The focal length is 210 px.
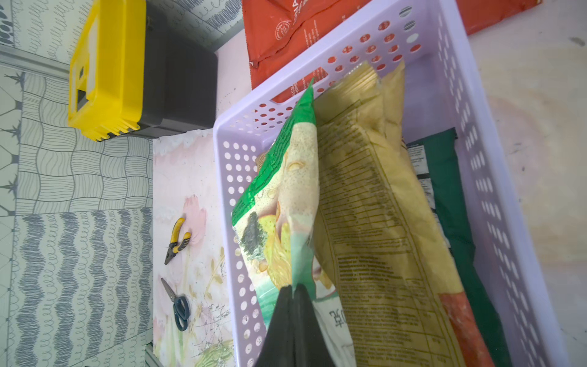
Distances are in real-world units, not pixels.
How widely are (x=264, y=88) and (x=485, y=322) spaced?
26.1 centimetres

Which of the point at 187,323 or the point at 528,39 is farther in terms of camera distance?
the point at 187,323

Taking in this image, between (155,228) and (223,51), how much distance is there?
0.499m

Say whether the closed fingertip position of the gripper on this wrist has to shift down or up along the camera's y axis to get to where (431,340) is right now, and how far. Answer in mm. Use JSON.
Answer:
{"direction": "down", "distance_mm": 37}

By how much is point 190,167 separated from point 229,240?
29.4cm

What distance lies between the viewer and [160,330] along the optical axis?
562 millimetres

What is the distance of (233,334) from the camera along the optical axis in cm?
23.9

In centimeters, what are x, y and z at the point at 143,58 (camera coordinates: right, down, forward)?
(-22.4, -17.3, 31.2)

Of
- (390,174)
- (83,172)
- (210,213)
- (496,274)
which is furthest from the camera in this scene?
(83,172)

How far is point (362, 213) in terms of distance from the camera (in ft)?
0.472

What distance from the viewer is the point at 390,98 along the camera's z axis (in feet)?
0.457

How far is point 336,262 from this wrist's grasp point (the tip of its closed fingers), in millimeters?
72

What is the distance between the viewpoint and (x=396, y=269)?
0.133 metres

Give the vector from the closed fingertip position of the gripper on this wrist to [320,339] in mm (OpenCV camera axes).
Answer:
(9, -4, -31)

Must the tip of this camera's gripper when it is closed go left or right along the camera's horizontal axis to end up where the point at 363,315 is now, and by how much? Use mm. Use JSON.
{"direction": "right", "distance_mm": 51}

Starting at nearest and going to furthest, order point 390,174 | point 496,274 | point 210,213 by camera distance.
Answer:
1. point 390,174
2. point 496,274
3. point 210,213

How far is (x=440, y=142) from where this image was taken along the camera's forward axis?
0.571ft

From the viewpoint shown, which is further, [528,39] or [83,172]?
[83,172]

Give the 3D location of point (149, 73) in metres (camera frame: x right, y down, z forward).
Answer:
(-0.223, -0.157, 0.324)

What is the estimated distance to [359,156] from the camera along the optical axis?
139 mm

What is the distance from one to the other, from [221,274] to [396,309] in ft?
1.115

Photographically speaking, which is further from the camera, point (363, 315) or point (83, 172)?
point (83, 172)

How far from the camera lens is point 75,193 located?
0.541 meters

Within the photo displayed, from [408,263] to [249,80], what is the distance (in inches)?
13.65

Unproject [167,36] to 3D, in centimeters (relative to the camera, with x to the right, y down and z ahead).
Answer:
(-20.3, -22.0, 33.8)

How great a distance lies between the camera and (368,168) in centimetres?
13.6

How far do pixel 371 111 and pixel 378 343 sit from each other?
14.5 centimetres
